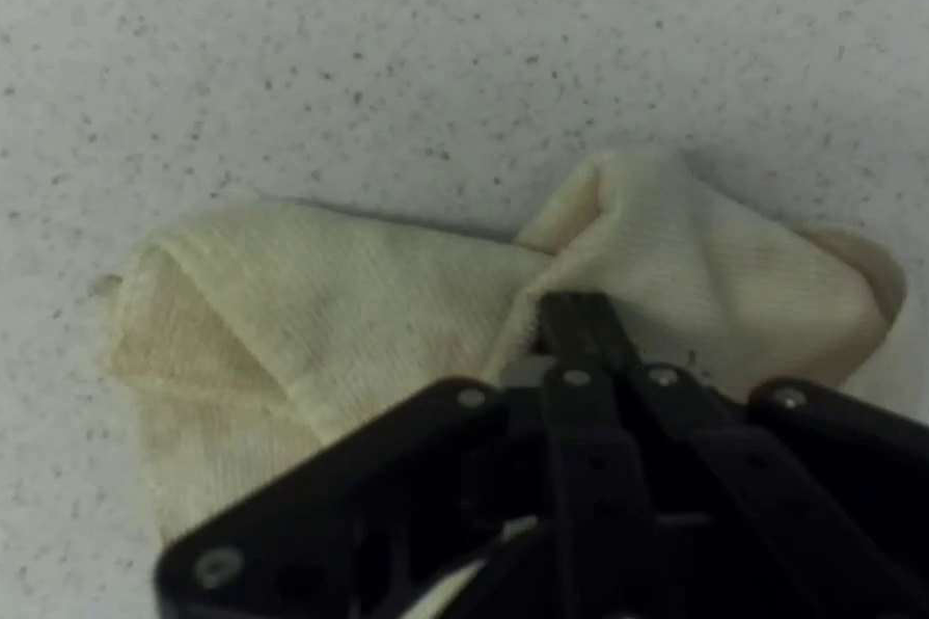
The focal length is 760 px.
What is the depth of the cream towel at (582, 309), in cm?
18.0
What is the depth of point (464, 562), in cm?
11.8
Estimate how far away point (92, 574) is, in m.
0.194
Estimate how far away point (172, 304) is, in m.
0.171
